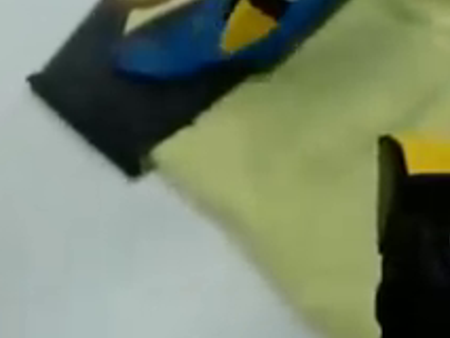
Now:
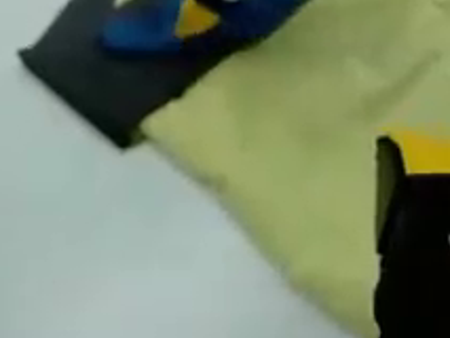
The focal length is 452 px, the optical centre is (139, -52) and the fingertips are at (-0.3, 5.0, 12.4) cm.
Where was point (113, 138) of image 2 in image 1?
[122, 167]
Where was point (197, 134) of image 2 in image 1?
[207, 163]
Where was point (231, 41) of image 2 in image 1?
[244, 67]
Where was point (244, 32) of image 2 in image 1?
[255, 59]
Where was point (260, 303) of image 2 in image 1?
[264, 331]
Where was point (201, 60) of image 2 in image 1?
[213, 87]
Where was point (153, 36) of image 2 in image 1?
[163, 62]
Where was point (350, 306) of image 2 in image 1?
[353, 333]
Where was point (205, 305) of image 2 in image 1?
[210, 333]
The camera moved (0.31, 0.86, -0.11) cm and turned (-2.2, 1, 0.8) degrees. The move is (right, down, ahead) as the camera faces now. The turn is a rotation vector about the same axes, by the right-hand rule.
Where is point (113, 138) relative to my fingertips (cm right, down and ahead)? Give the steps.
Same point in image 1: (122, 167)
Lens distortion: too large to triangulate
Depth by eye ≈ 31.6 cm
Right of the camera ≈ -2.0 cm
Down from the camera ≈ 14.2 cm
From the fingertips = (right, down, depth) - fingertips = (-2.0, 14.2, 31.6) - (-0.3, 5.0, 12.4) = (-1.7, 9.2, 19.2) cm
Is that point where the fingertips would close? no
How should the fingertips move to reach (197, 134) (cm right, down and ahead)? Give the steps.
Same point in image 1: (207, 163)
Lens distortion: too large to triangulate
Depth by eye ≈ 30.0 cm
Right of the camera ≈ 4.1 cm
Down from the camera ≈ 13.2 cm
From the fingertips = (right, down, depth) - fingertips = (4.1, 13.2, 30.0) - (-0.3, 5.0, 12.4) = (4.4, 8.2, 17.6) cm
Is that point where the fingertips would close? no
